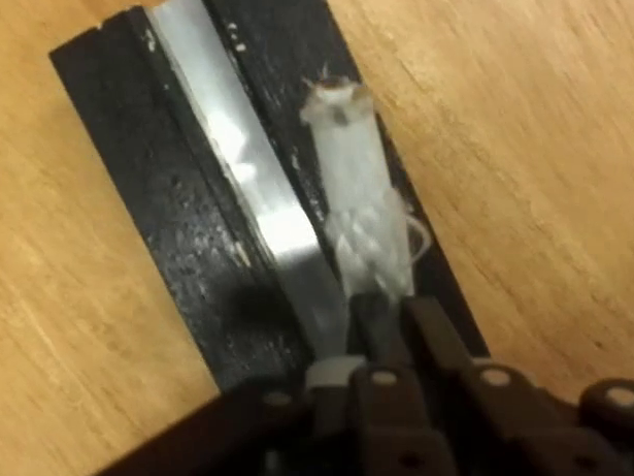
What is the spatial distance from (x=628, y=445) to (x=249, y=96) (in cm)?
11.7

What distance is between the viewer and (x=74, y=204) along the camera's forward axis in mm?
246

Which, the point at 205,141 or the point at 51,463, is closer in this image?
the point at 205,141

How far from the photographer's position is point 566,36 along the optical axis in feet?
0.81

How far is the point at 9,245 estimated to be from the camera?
0.25m

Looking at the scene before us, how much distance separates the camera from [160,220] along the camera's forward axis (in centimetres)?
19.3

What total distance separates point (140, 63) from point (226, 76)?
0.85 inches

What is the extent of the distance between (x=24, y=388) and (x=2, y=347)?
0.02 metres

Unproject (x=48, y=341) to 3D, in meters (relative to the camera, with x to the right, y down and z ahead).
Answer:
(-0.091, 0.035, 0.250)

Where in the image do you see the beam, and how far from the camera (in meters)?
[175, 199], 0.192 meters

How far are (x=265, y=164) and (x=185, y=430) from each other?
0.312 feet

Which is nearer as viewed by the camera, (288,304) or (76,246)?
(288,304)

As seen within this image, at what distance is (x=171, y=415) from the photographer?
0.836 feet

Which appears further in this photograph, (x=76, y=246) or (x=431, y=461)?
(x=76, y=246)

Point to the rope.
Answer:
(359, 190)

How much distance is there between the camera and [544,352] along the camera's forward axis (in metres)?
0.26

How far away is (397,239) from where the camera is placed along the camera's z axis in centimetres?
17.0

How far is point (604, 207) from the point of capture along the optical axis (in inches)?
9.97

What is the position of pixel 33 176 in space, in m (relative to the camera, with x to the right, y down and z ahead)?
(-0.094, -0.020, 0.245)
